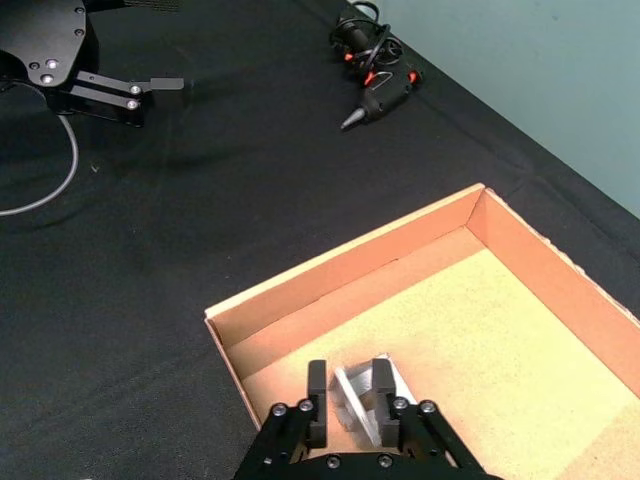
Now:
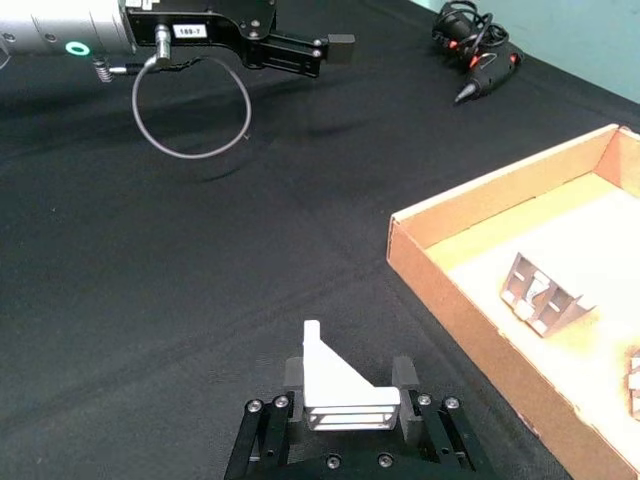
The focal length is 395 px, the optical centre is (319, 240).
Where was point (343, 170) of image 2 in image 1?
[197, 218]
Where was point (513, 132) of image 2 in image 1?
[396, 170]
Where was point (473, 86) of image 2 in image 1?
[362, 111]
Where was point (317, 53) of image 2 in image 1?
[133, 104]
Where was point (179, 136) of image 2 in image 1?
[15, 164]
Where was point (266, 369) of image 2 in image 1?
out of view
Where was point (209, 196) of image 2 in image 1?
[34, 251]
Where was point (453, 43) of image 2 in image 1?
[348, 56]
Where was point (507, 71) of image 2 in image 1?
[402, 93]
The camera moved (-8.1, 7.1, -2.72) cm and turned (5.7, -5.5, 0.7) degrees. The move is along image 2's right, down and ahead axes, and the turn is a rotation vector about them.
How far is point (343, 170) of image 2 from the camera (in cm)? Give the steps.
In image 1: (197, 218)
Lens distortion: small
Corrected for the turn = (197, 218) rotated by (-5.7, 5.5, -0.7) degrees = (238, 259)
Shift in x = 238 − 343 = -105 px
Pixels from centre = 238 − 319 = -81 px
Depth = (focal length × move right − pixels from centre × move ahead) ÷ shift = (395 × (-8.1) − (-81) × (-2.72)) ÷ (-105) = (-3199.5 − 220.32) ÷ (-105) = -3419.82 ÷ (-105) = 32.6 cm
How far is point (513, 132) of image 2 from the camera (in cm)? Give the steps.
In image 1: (396, 170)
Lens distortion: small
Corrected for the turn = (396, 170) rotated by (-5.7, 5.5, -0.7) degrees = (434, 208)
Shift in x = 434 − 513 = -79 px
Pixels from centre = 434 − 319 = 115 px
Depth = (focal length × move right − pixels from centre × move ahead) ÷ shift = (395 × (-8.1) − 115 × (-2.72)) ÷ (-79) = (-3199.5 − (-312.8)) ÷ (-79) = -2886.7 ÷ (-79) = 36.5 cm
